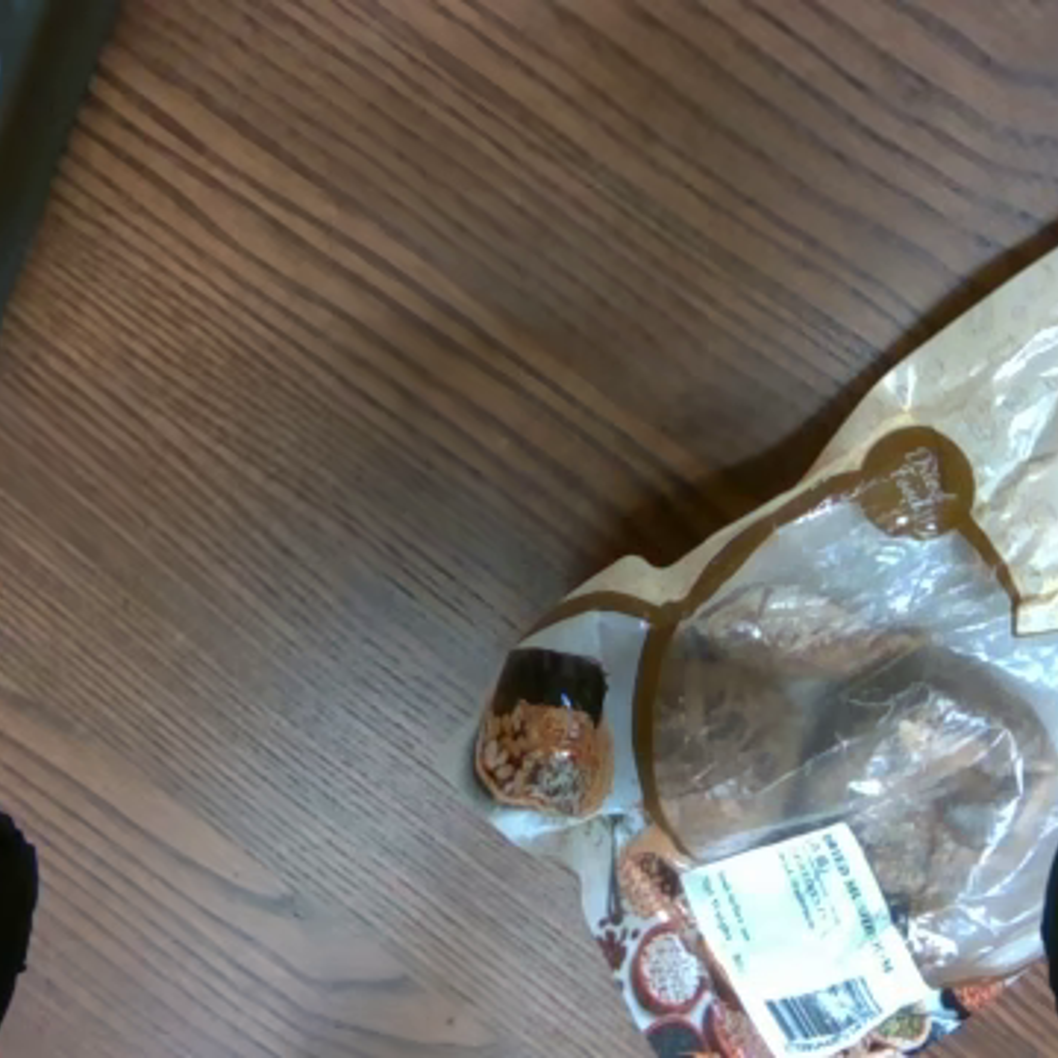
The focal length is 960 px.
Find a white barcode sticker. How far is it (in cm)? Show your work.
Pixel: (803, 938)
Edges: (730, 977), (883, 903)
Size in the image = √((883 - 730)² + (977 - 903)²) = 170 px
True size ≈ 3.8 cm
Distance = focal length · true size / size in the image = 960 · 3.8 / 170 = 21.5 cm
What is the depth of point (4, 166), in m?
0.21
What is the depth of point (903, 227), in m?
0.20
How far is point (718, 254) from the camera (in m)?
0.21
